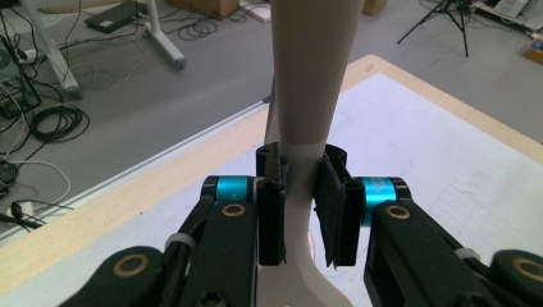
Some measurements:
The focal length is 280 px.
(1) Find the depth of point <419, 15>.
A: 428.8cm
B: 273.1cm
Solution: B
(2) point <305, 86> further than 20cm from cam
A: No
B: Yes
Solution: A
(3) Depth-wise, which is further back, the handle located at <301, 192> or point <405, 271>?
A: point <405, 271>
B: the handle located at <301, 192>
Solution: B
(4) What's the depth of point <58, 140> in this frame?
A: 121.5cm
B: 234.5cm
Solution: A
(5) depth from camera for point <188, 54>
A: 341.7cm
B: 177.1cm
Solution: B
(6) distance from camera to point <520, 92>?
A: 199.3cm
B: 363.6cm
Solution: A
(7) Need depth of point <361, 62> from the camera.
A: 119.2cm
B: 71.7cm
C: 198.1cm
D: 43.2cm
Solution: B
(8) How far is point <361, 62> to the handle located at <301, 192>?
A: 128.9cm
B: 38.5cm
C: 70.4cm
Solution: C
